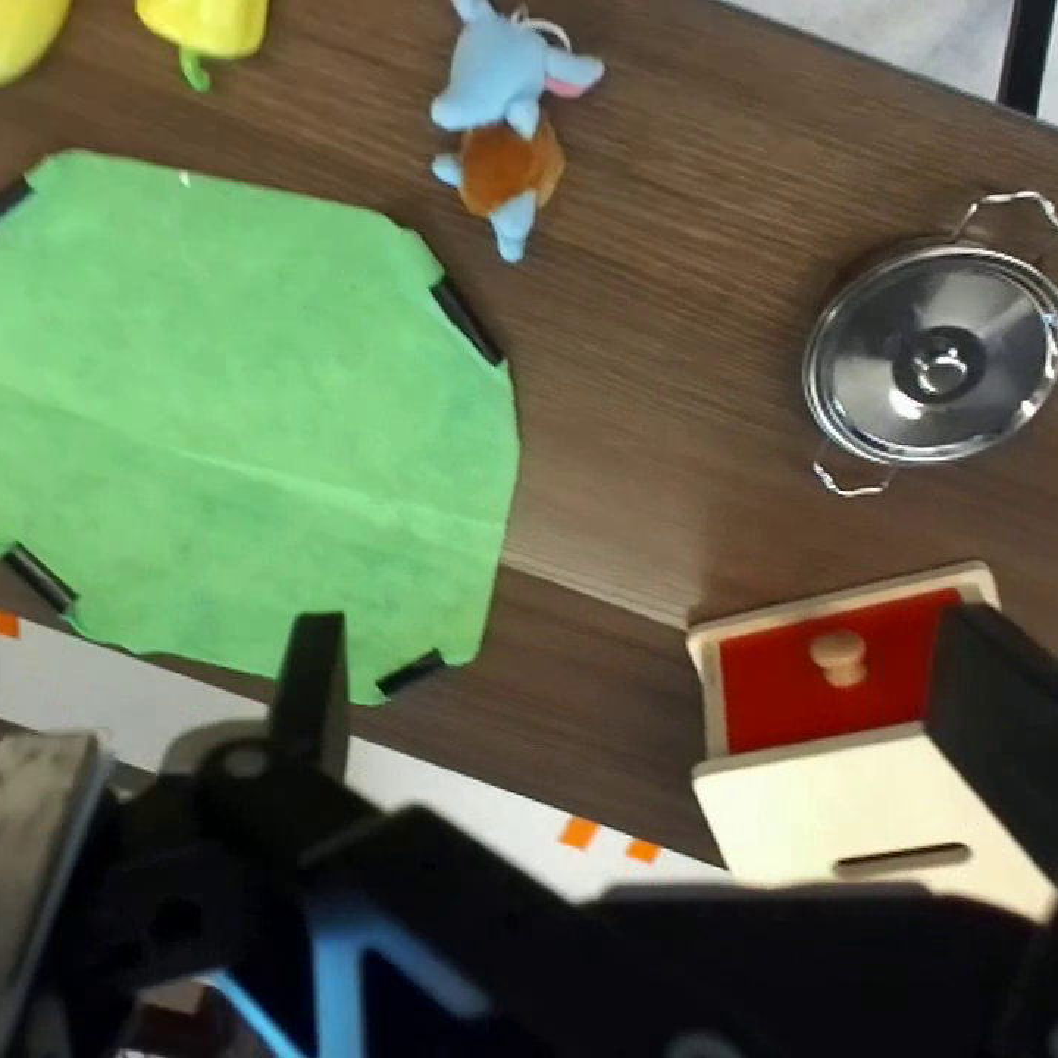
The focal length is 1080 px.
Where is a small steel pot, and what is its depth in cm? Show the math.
Location: (941, 343)
Opposite edges: (885, 257), (997, 442)
Apparent span = √((997 − 885)² + (442 − 257)²) = 216 px
Physical span ≈ 9.3 cm
Distance = focal length × physical span ÷ apparent span = 1080 × 9.3 ÷ 216 = 46.5 cm
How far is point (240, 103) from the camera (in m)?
0.466
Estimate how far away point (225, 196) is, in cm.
48.9
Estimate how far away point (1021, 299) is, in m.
0.429
